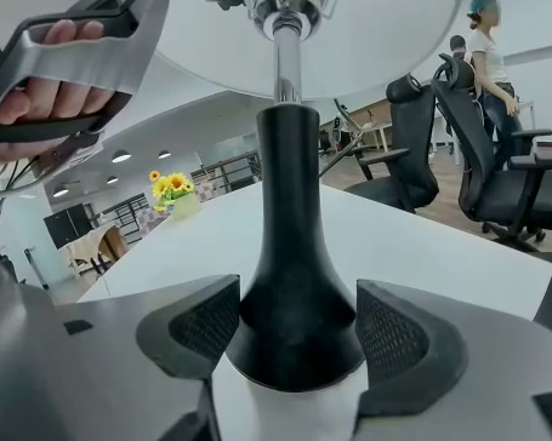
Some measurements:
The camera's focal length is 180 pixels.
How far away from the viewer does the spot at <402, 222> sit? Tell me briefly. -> The distance between the lens and the spot at <402, 222> is 19.4 cm.
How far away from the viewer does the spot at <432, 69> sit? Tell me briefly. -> The distance between the lens and the spot at <432, 69> is 190.5 cm.
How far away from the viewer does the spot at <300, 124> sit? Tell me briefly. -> The distance between the lens and the spot at <300, 124> is 8.6 cm.
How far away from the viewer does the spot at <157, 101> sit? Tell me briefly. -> The distance between the lens and the spot at <157, 101> is 258.6 cm.
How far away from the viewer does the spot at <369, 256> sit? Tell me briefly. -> The distance between the lens and the spot at <369, 256> is 17.2 cm.
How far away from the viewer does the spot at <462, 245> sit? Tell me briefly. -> The distance between the lens and the spot at <462, 245> is 12.1 cm.
